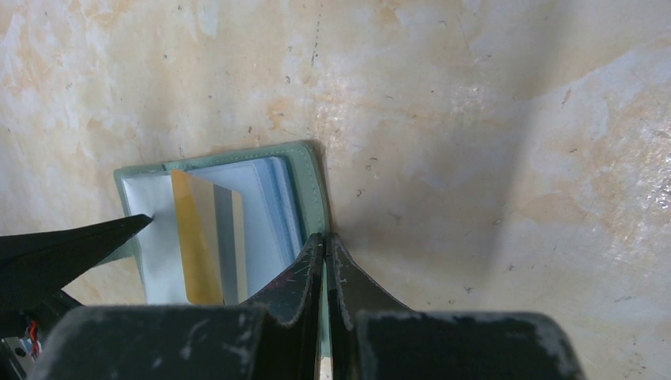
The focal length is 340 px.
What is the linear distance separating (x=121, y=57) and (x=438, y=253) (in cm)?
19.9

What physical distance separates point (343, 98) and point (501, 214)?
0.07 m

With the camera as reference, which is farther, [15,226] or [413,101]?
[15,226]

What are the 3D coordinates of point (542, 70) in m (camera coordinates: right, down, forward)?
(0.060, -0.035, 0.098)

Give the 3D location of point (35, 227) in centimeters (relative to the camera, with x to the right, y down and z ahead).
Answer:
(-28.9, 3.4, 32.5)

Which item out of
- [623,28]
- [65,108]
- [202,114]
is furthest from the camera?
[65,108]

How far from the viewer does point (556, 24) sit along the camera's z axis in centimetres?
9.4

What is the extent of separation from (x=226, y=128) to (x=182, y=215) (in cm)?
6.0

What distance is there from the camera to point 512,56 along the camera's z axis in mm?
101

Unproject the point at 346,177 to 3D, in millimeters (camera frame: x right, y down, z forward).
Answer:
(5, -6, 140)

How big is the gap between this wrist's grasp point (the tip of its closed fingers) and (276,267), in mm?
31

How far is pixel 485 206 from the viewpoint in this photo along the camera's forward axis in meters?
0.12

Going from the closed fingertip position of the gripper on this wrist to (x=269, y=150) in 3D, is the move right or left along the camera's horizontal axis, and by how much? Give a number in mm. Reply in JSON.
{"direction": "left", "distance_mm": 26}

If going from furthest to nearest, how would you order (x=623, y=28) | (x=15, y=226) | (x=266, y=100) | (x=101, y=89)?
(x=15, y=226) > (x=101, y=89) > (x=266, y=100) > (x=623, y=28)

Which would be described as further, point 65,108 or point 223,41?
point 65,108

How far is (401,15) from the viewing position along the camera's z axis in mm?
113

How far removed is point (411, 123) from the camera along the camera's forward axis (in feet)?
0.40

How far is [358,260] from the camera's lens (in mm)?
148

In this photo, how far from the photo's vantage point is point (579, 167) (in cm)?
10.0

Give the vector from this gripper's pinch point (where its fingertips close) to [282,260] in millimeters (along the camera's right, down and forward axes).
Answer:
(-21, 11, 11)

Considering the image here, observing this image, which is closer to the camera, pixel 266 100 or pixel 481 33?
pixel 481 33

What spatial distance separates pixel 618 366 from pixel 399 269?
7.6 centimetres

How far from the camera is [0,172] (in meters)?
0.33

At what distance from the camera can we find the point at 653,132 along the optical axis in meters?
0.09

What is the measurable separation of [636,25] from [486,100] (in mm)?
39

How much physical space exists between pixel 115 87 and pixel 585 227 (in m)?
0.24

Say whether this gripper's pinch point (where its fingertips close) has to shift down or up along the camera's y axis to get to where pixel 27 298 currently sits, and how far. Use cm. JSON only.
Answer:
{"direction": "down", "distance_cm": 3.4}
